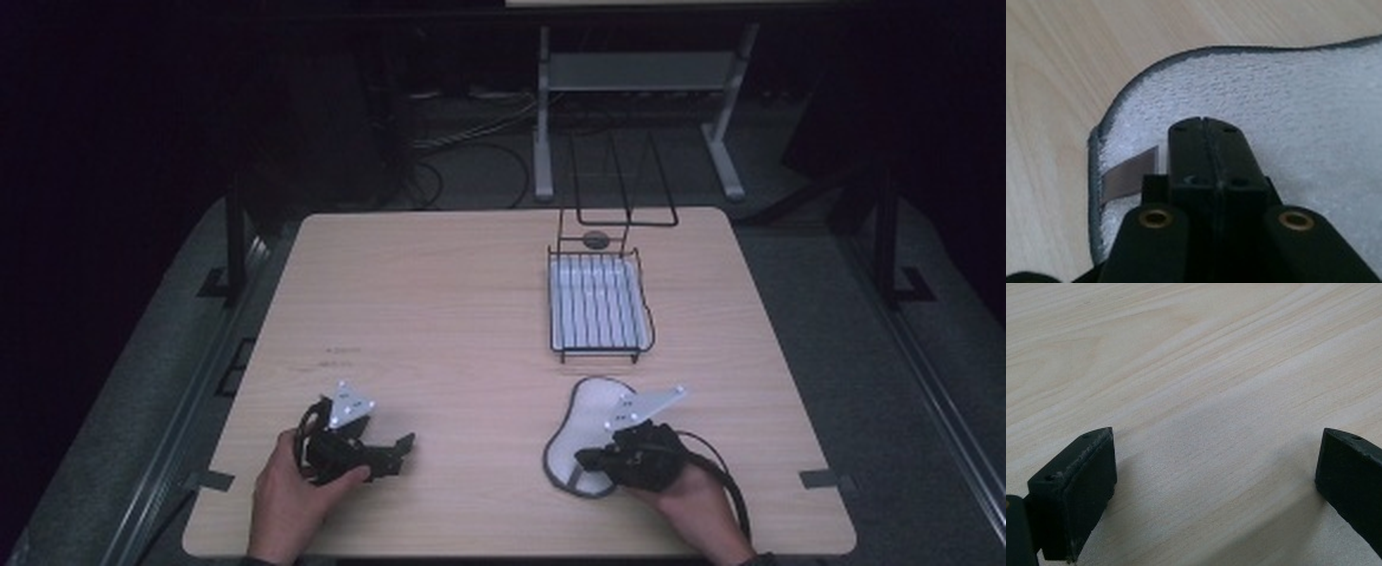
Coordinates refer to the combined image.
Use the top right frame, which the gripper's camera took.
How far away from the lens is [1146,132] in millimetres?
142

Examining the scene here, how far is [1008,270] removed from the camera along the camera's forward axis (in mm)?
127

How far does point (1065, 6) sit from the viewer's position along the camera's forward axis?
0.552 feet

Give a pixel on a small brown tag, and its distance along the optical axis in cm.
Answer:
[1131,175], 13.2 cm

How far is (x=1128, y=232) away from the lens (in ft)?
0.216

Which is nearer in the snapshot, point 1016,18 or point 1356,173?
point 1356,173

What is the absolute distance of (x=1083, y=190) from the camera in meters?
0.135

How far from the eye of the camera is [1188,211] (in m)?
0.076

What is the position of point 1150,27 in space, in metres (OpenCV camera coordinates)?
(-0.017, -0.044, 0.159)

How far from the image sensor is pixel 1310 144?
13.5cm

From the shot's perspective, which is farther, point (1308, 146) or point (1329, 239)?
point (1308, 146)

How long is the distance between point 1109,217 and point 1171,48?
2.58 inches

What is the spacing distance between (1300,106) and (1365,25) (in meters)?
0.040

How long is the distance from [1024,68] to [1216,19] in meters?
0.078

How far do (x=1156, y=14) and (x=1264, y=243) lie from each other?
11.6cm

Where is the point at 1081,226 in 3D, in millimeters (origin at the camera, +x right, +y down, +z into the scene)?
(-36, 27, 131)

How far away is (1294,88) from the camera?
14.3cm

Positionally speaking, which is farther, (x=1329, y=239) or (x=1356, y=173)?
(x=1356, y=173)
